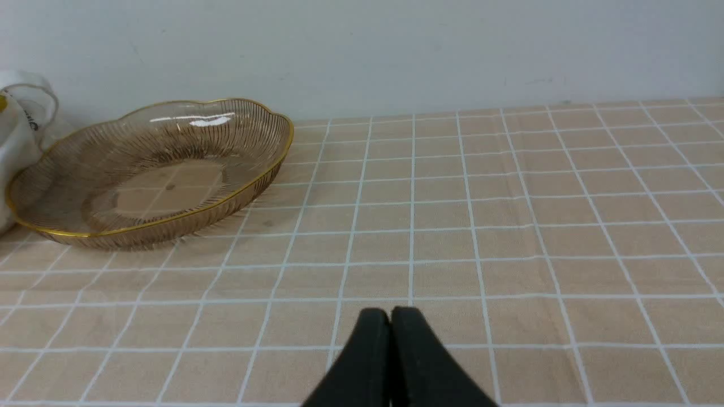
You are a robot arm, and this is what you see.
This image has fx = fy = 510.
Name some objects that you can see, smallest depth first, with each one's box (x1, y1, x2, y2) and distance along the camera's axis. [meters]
- white ceramic pitcher: [0, 70, 58, 233]; 0.518 m
- brown glass bowl: [6, 99, 294, 249]; 0.524 m

